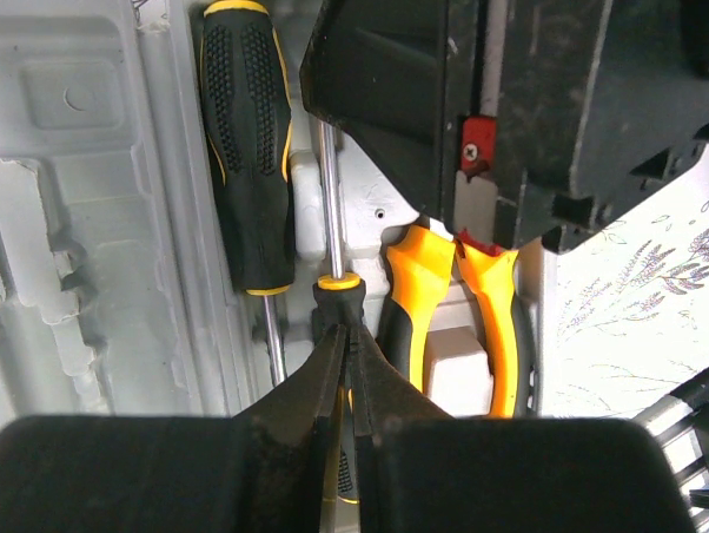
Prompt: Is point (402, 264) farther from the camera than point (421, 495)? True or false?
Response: true

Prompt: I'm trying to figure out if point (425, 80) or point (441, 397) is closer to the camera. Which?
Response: point (425, 80)

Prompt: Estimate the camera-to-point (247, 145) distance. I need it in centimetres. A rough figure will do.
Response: 13 cm

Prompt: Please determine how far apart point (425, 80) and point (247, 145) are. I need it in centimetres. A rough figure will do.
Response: 6 cm

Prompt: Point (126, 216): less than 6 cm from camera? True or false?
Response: false

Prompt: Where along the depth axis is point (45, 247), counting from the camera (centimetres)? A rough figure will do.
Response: 13 cm

